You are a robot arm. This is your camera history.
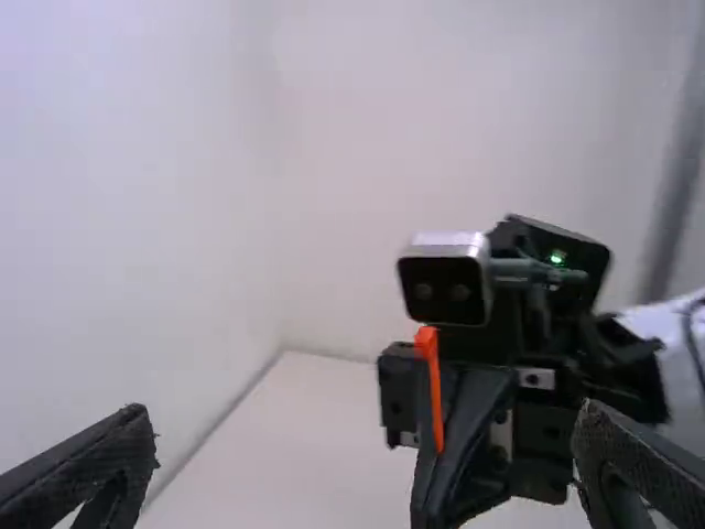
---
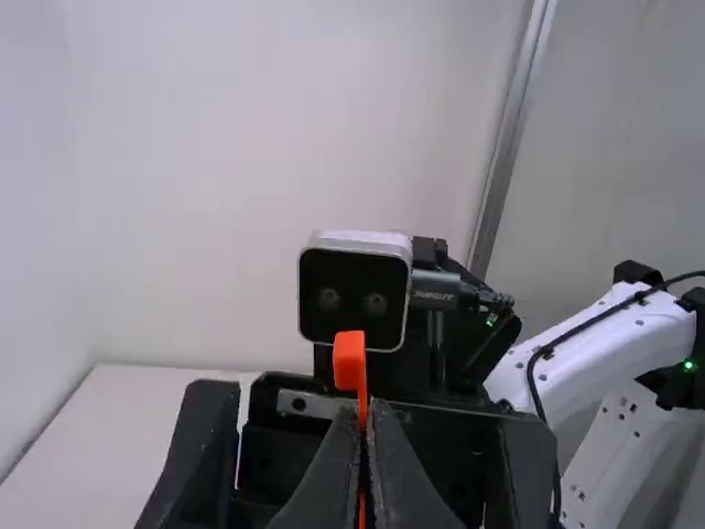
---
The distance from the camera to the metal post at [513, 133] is 81.4 centimeters.
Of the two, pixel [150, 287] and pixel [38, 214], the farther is pixel [150, 287].
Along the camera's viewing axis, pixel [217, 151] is 79.2 centimeters out.
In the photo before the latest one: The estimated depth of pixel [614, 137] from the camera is 79.1 centimeters.
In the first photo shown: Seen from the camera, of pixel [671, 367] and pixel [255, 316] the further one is pixel [255, 316].
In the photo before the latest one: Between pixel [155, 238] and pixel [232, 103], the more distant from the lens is pixel [232, 103].
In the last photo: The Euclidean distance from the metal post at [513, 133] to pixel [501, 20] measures 20.1 centimeters.
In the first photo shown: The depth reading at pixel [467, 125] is 84.8 centimeters.
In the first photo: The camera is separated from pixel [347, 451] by 75.9 centimeters.
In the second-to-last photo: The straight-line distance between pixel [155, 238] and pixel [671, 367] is 62.0 centimeters.
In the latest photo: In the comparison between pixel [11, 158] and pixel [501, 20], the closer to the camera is pixel [11, 158].
